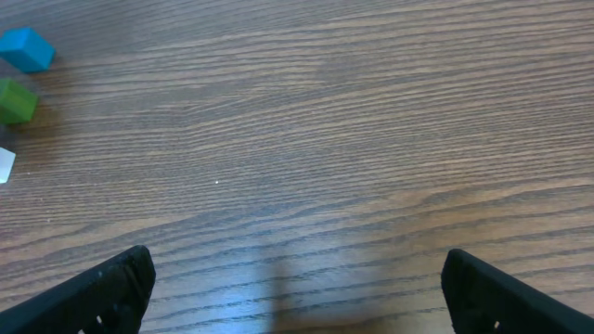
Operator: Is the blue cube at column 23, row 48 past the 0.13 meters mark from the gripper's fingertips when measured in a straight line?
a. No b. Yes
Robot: b
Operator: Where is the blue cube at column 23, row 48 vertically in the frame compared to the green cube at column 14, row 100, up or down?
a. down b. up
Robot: b
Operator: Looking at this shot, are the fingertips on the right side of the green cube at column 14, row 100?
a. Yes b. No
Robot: a
